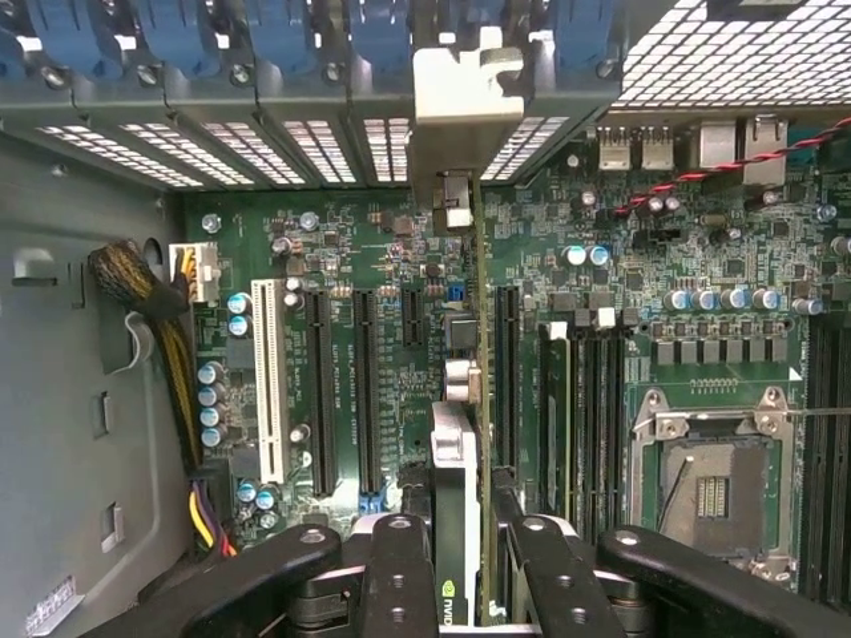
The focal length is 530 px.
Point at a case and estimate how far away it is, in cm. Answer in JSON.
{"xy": [80, 399], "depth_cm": 16.0}
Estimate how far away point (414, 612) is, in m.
0.07
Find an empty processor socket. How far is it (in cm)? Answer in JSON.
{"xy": [712, 492], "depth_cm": 23.9}
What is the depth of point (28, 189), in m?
0.14
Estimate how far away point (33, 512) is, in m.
0.14
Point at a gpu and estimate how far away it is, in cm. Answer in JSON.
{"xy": [455, 459], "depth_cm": 13.2}
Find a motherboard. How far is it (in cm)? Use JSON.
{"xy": [334, 266], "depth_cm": 22.7}
